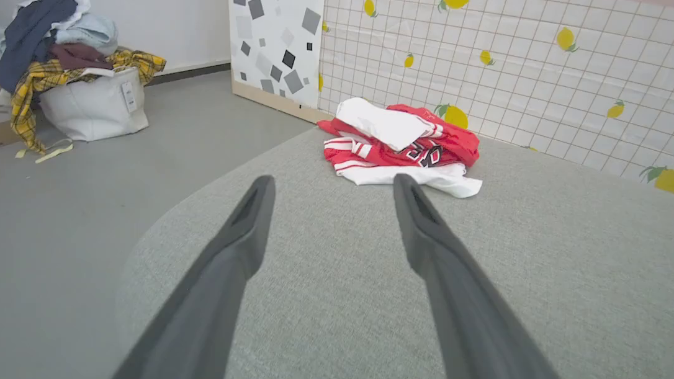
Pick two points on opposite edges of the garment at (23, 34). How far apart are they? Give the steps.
Actual span ≈ 12.5 cm
Endpoints: (8, 26), (48, 48)
Span in pixels = √((48 - 8)² + (48 - 26)²) = 46 px
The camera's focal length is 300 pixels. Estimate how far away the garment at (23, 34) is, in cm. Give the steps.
Distance from the camera = focal length × actual span / span in pixels = 300 × 12.5 / 46 = 81.5 cm
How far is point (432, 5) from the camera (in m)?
0.910
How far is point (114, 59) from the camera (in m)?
1.062
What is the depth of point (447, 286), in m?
0.069
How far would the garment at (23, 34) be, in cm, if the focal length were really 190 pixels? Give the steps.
Distance from the camera = focal length × actual span / span in pixels = 190 × 12.5 / 46 = 51.6 cm
